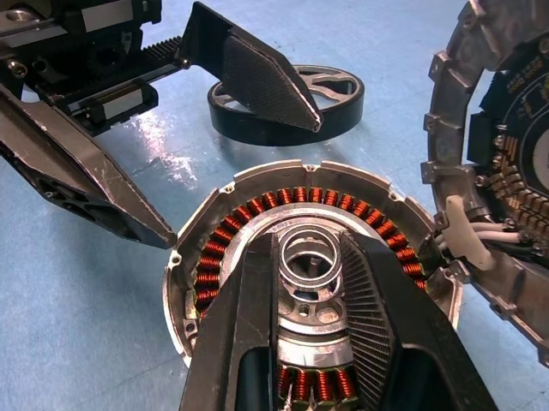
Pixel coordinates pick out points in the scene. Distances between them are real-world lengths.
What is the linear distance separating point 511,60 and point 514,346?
0.105 meters

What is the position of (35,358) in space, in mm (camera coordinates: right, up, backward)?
(-94, -61, -133)

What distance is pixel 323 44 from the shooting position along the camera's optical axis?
0.288m

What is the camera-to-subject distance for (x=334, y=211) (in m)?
0.131

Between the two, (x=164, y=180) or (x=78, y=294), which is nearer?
(x=78, y=294)

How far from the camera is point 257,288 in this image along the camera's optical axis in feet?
0.235

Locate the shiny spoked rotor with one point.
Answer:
(287, 128)

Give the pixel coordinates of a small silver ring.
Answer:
[309,259]

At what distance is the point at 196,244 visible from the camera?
123 mm

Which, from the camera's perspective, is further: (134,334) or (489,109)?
(134,334)

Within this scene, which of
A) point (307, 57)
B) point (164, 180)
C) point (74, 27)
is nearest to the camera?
point (74, 27)

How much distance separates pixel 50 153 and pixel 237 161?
117 millimetres

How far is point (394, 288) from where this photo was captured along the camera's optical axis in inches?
2.80

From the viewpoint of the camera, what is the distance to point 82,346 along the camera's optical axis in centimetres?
13.5

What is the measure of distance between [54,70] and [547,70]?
0.501 ft

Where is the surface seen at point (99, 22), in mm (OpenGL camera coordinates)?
(-63, 68, -123)

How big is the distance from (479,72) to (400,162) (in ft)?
0.346

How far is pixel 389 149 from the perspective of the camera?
201 millimetres

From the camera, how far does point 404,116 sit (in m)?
0.220
